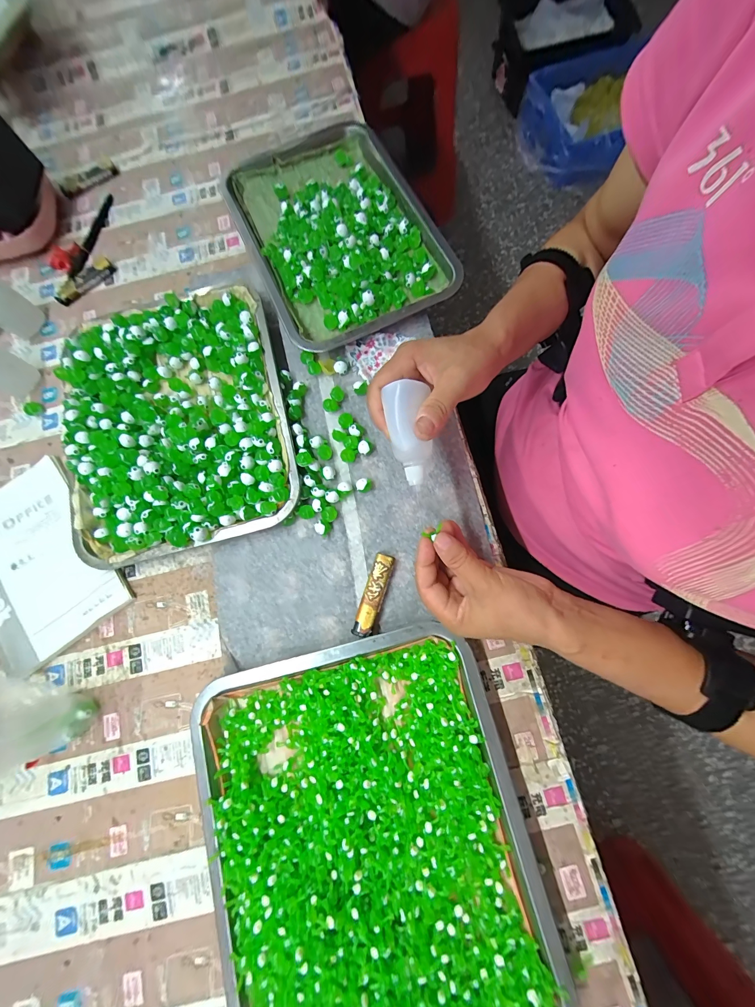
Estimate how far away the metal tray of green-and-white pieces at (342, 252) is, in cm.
39.0
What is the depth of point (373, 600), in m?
0.32
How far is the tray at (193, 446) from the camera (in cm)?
36.4
